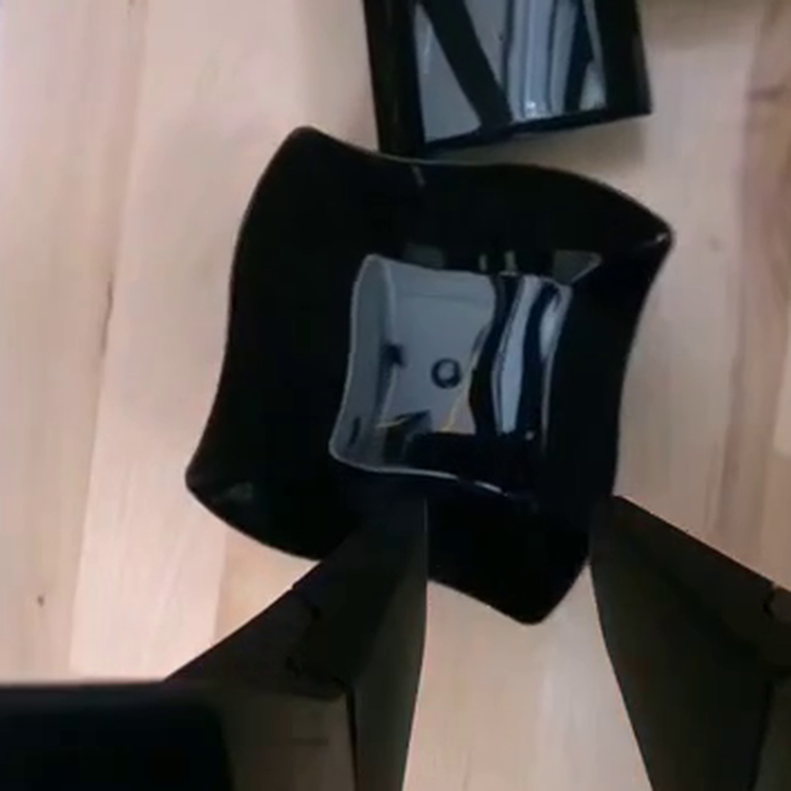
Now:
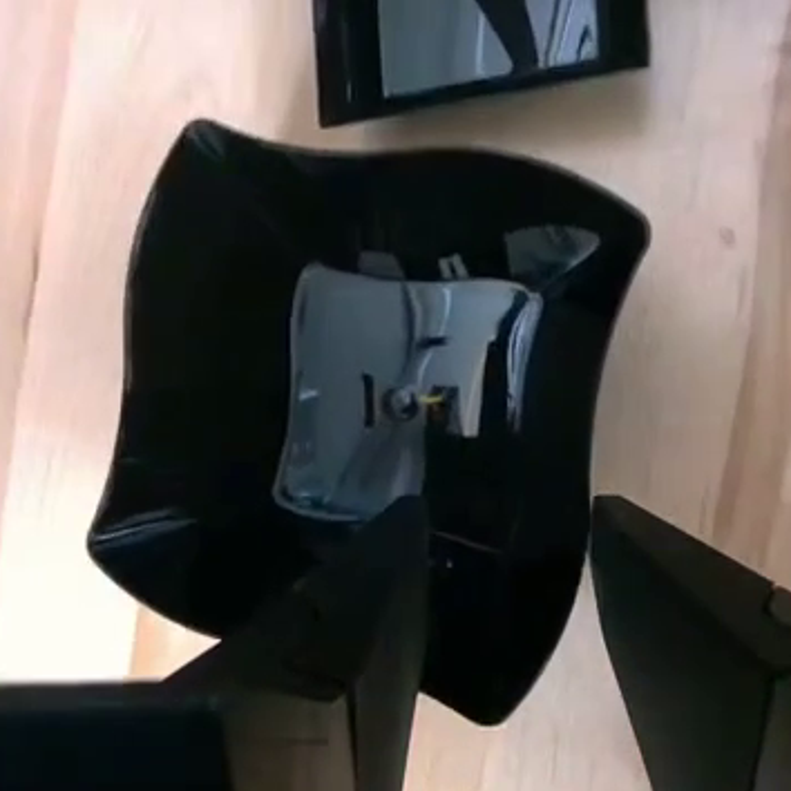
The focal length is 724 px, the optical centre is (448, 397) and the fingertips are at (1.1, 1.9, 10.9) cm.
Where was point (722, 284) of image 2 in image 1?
[713, 278]
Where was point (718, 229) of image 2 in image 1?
[707, 236]
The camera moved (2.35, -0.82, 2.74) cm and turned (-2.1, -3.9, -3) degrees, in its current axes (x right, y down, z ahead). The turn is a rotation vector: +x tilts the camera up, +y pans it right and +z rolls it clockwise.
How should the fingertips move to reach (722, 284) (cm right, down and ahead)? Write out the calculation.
Match in image 1: (713, 278)
Lens distortion: small
Without the rotation = (713, 278) rotated by (2.1, 3.9, 3) degrees = (779, 263)
Shift in x = 779 - 722 = 57 px
Pixels from centre = 779 - 448 = 331 px
Depth = (focal length * move right - pixels from centre * move ahead) / shift = (724 * 2.35 - 331 * 2.74) / 57 = (1701.4 - 906.94) / 57 = 794.46 / 57 = 13.9 cm
Right of the camera = (x - centre x) * depth / focal length = (722 - 448) * 13.9 / 724 = 5.3 cm
Down from the camera = (y - centre y) * depth / focal length = (284 - 397) * 13.9 / 724 = -2.2 cm
From the fingertips = (right, down, depth) - fingertips = (5.3, -2.2, 13.9) - (1.1, 1.9, 10.9) = (4.2, -4.1, 3.0) cm
Between the fingers? no
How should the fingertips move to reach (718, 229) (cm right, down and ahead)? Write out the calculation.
Match in image 1: (707, 236)
Lens distortion: small
Without the rotation = (707, 236) rotated by (2.1, 3.9, 3) degrees = (776, 219)
Shift in x = 776 - 718 = 58 px
Pixels from centre = 776 - 448 = 328 px
Depth = (focal length * move right - pixels from centre * move ahead) / shift = (724 * 2.35 - 328 * 2.74) / 58 = (1701.4 - 898.72) / 58 = 802.68 / 58 = 13.8 cm
Right of the camera = (x - centre x) * depth / focal length = (718 - 448) * 13.8 / 724 = 5.1 cm
Down from the camera = (y - centre y) * depth / focal length = (229 - 397) * 13.8 / 724 = -3.2 cm
From the fingertips = (right, down, depth) - fingertips = (5.1, -3.2, 13.8) - (1.1, 1.9, 10.9) = (4.0, -5.1, 2.9) cm
Between the fingers? no
